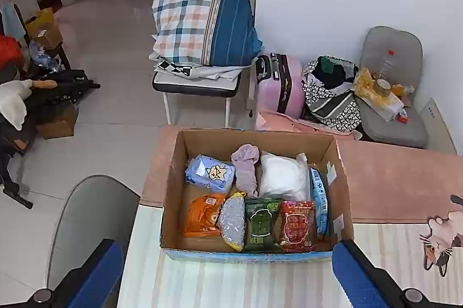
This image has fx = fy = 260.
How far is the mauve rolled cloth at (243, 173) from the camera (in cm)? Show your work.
Physical size: about 10.2 cm
Endpoints: (243, 191), (245, 144)
Apparent size = sqrt((245 - 243)^2 + (191 - 144)^2) = 47 px
Depth = focal length * physical size / apparent size = 260 * 10.2 / 47 = 56.4 cm
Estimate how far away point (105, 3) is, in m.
2.959
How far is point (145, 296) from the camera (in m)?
0.456
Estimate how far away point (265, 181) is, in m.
0.538
